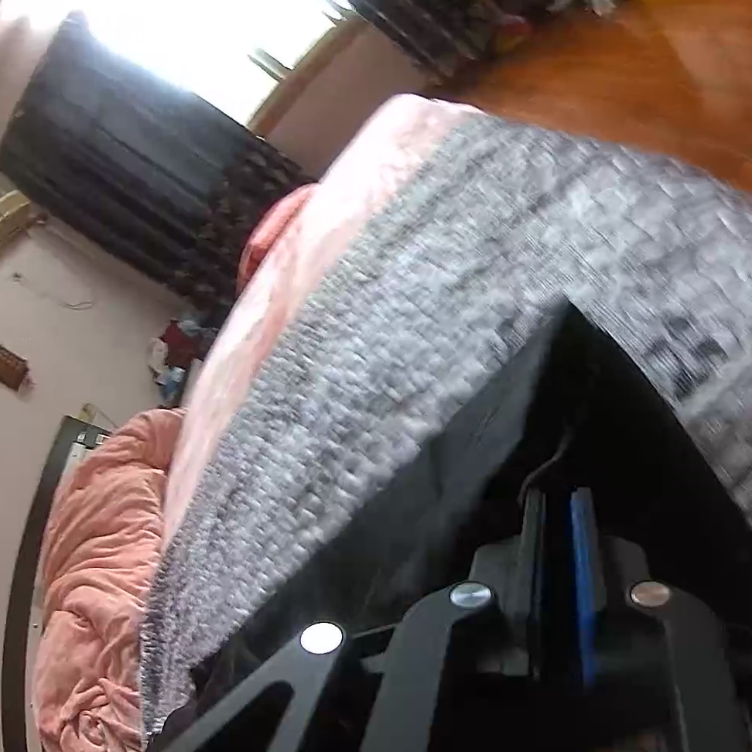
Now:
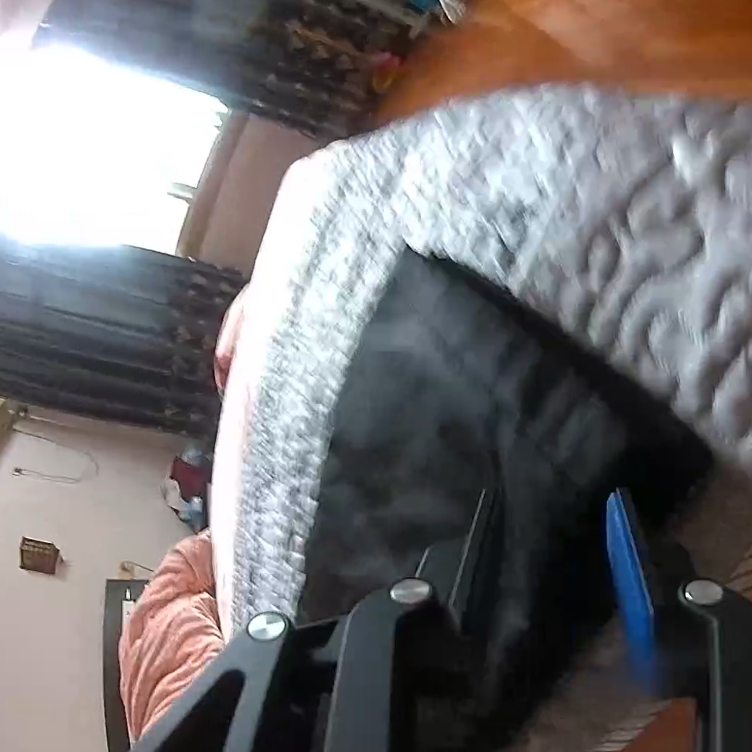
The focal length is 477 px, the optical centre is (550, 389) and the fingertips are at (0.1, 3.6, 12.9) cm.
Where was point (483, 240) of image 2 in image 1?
[656, 345]
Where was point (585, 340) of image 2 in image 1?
[733, 497]
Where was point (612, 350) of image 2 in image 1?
out of view
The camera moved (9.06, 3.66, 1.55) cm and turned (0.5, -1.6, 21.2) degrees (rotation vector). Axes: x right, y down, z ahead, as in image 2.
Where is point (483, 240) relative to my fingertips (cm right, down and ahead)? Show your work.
Same point in image 1: (656, 345)
Lens distortion: small
Corrected for the turn = (656, 345) rotated by (-0.5, 1.6, -21.2) degrees = (647, 311)
Disparity in x = 647 - 483 = 164 px
Pixels from centre = 647 - 550 = 97 px
Depth = (focal length * move right - pixels from centre * move ahead) / disparity = (477 * 9.06 - 97 * 1.55) / 164 = (4321.62 - 150.35) / 164 = 4171.27 / 164 = 25.4 cm
Right of the camera ≈ -3.8 cm
Down from the camera ≈ -8.3 cm
From the fingertips = (right, down, depth) - fingertips = (-3.8, -8.3, 25.4) - (0.1, 3.6, 12.9) = (-3.9, -11.9, 12.5) cm
Between the fingers? no
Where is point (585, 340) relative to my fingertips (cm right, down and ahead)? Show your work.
Same point in image 1: (733, 497)
Lens distortion: too large to triangulate
Estimated depth ≈ 18.4 cm
Right of the camera = (x - centre x) * depth / focal length = (585 - 550) * 18.4 / 477 = 1.4 cm
Down from the camera = (y - centre y) * depth / focal length = (340 - 389) * 18.4 / 477 = -1.9 cm
From the fingertips = (right, down, depth) - fingertips = (1.4, -1.9, 18.4) - (0.1, 3.6, 12.9) = (1.3, -5.5, 5.5) cm
Between the fingers? no
